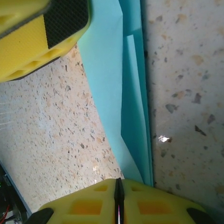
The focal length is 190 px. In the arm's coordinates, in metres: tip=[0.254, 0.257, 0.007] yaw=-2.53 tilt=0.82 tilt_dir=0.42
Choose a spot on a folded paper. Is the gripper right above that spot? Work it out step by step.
Folded paper: at (125, 96)
Where the gripper would land: (125, 184)
Gap right in the image ≈ 0.004 m
Gap up in the image ≈ 0.046 m
Image right, in the arm's axes = (cos(yaw), sin(yaw)) = (cos(-2.53), sin(-2.53)) = (-0.819, -0.574)
Image up, in the arm's axes = (-sin(yaw), cos(yaw)) = (0.574, -0.819)
Move = gap right · image right + gap up · image up = 0.004 · (-0.819, -0.574) + 0.046 · (0.574, -0.819) = (0.023, -0.040) m
New position = tip + move = (0.254, 0.257) + (0.023, -0.040) = (0.277, 0.217) m
Length of the move = √(0.023² + (-0.040)²) = 0.046 m
Lined up (within 0.02 m)? 0.046 ≥ 0.02, so no
